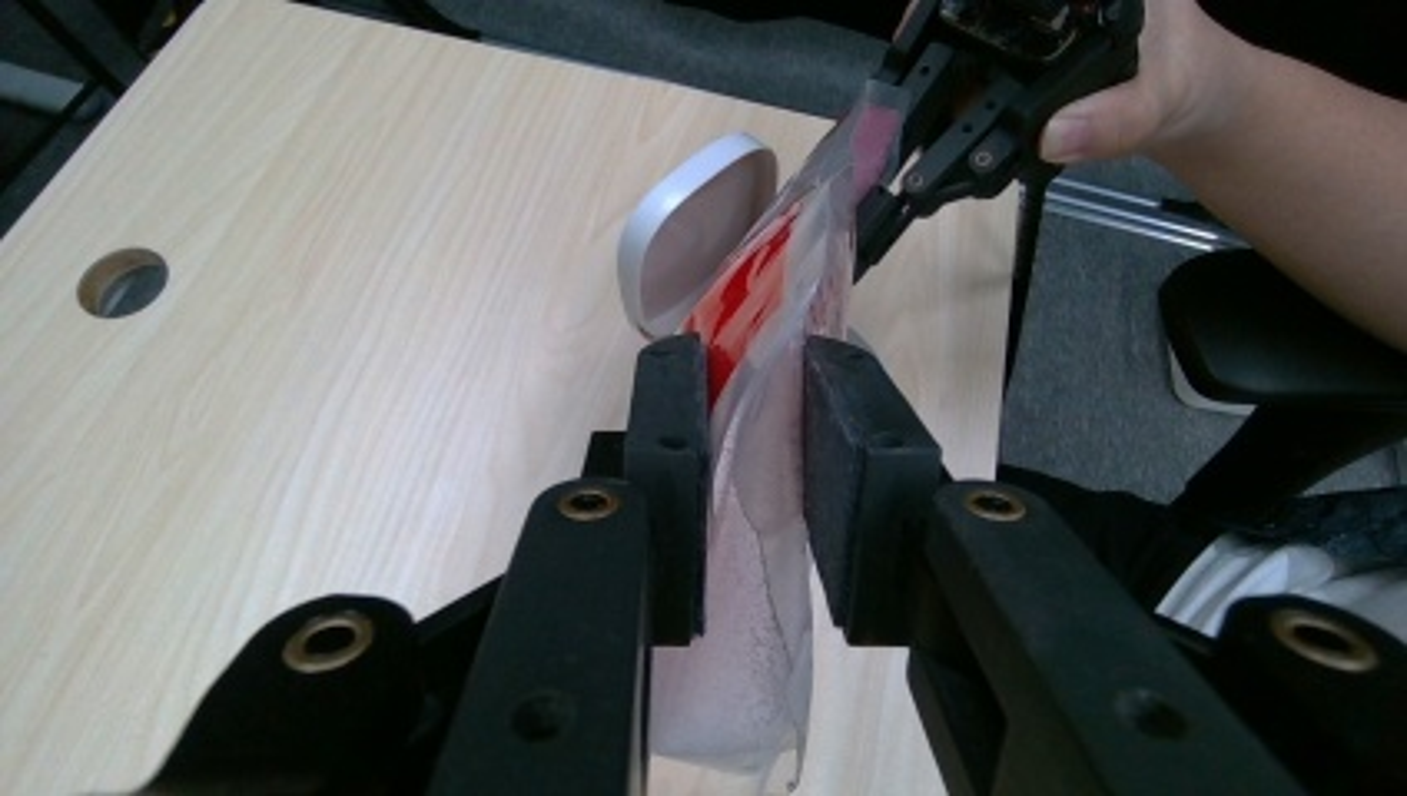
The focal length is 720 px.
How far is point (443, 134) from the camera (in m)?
0.480
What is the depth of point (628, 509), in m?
0.076
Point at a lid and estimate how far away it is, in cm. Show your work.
Pixel: (695, 213)
Edge pixels: (626, 310), (751, 138)
Apparent size = √((751 − 626)² + (310 − 138)²) = 213 px
Real size ≈ 7.4 cm
Distance = focal length × real size ÷ apparent size = 720 × 7.4 ÷ 213 = 25.0 cm
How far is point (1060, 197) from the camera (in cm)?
126.2
